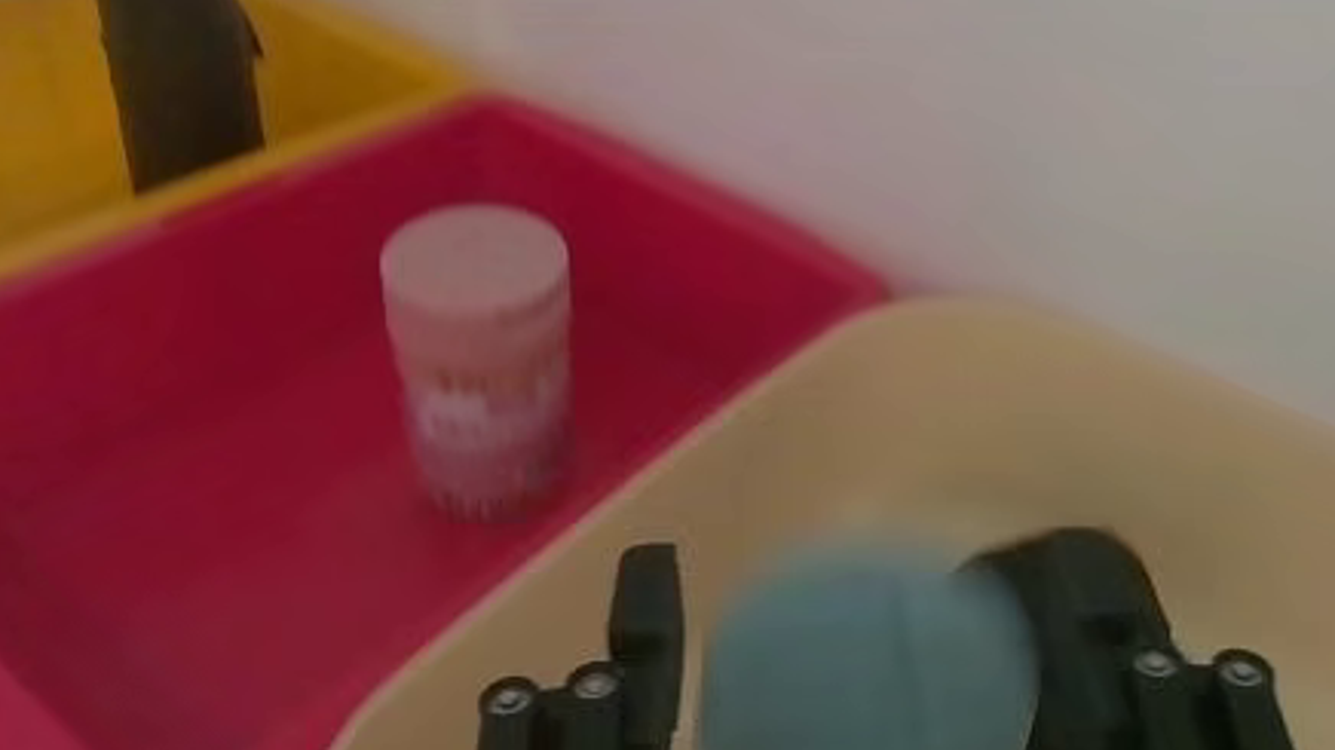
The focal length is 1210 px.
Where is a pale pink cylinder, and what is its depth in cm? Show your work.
Pixel: (476, 273)
Edges: (474, 206), (474, 515)
Size in the image = 515 - 206 = 309 px
Real size ≈ 8.8 cm
Distance = focal length * real size / size in the image = 1210 * 8.8 / 309 = 34.5 cm
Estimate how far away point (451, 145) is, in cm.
41.0
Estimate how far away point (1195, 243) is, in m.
0.32
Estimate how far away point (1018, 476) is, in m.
0.36
